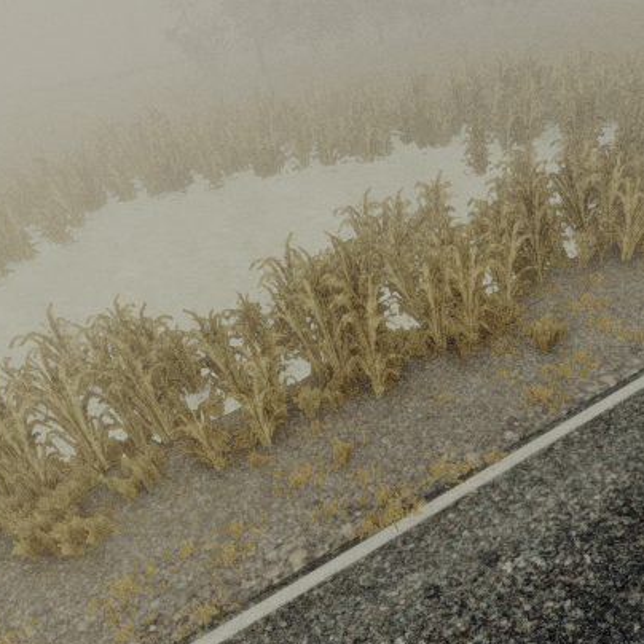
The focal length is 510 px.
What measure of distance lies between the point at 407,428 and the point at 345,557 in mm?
2101

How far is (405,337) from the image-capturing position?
8.18 metres

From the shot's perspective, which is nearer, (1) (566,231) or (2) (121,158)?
(1) (566,231)

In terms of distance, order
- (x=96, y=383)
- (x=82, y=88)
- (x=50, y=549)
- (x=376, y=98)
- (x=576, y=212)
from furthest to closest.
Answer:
(x=82, y=88) > (x=376, y=98) > (x=576, y=212) > (x=96, y=383) > (x=50, y=549)

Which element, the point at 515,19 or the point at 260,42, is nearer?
the point at 260,42

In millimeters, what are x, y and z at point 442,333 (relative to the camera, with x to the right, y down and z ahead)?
(1873, 216, 7679)

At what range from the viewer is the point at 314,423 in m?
7.06

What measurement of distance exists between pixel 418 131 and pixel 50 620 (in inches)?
656

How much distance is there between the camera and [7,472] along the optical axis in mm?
7028

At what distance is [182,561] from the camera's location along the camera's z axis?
219 inches

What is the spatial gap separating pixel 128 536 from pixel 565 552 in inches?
193

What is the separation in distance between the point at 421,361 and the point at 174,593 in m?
4.57

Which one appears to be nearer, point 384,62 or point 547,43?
point 547,43

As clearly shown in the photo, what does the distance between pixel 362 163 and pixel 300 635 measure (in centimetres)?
1687

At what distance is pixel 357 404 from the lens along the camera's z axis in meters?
7.21

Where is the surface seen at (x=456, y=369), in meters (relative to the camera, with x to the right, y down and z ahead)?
(2.04, 0.73, 7.40)

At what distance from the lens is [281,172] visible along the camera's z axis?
19190 mm

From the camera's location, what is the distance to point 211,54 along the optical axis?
34.9m

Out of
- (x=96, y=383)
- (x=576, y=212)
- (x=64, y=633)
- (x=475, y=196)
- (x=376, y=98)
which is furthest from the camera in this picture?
(x=376, y=98)

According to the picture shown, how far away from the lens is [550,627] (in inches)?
150

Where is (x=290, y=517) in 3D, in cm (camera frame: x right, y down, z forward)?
(-34, 229, 575)

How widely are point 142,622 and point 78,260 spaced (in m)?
13.2

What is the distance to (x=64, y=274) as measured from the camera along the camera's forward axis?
51.3 ft
